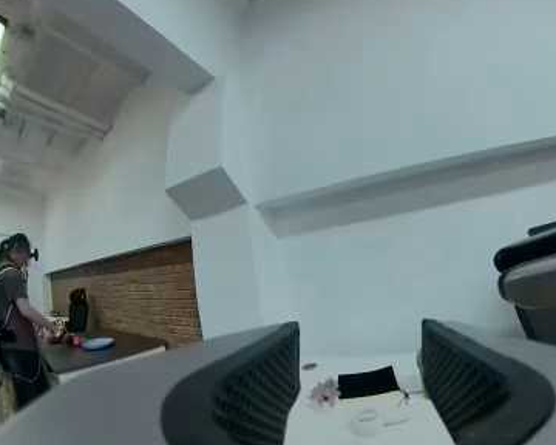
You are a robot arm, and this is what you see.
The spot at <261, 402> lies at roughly 75 mm from the camera.
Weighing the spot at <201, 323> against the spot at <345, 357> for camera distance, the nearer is the spot at <345, 357>.
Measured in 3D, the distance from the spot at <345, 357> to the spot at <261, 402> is 1025 mm.
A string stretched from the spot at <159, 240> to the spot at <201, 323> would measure 663 mm.
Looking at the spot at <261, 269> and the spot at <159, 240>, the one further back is the spot at <159, 240>.
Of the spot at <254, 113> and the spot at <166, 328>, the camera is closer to the spot at <254, 113>.
